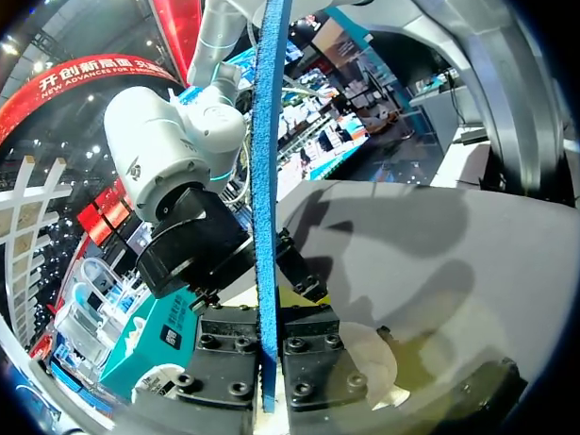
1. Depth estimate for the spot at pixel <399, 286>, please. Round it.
22 centimetres
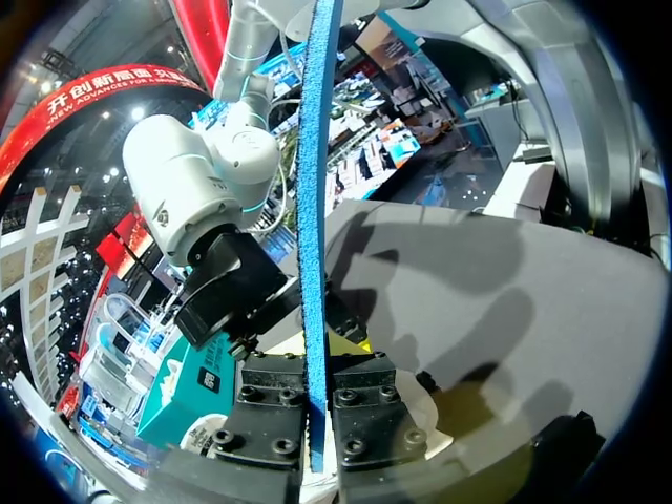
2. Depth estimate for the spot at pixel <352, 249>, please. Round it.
55 centimetres
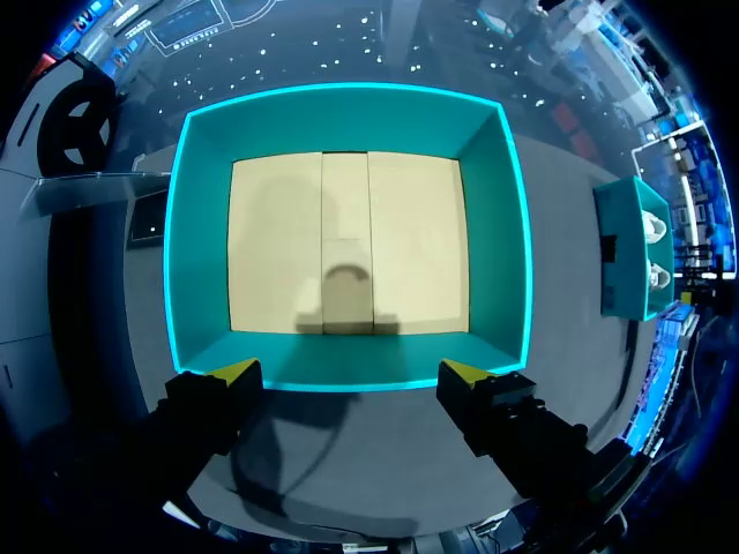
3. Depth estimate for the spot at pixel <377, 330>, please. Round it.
33 centimetres
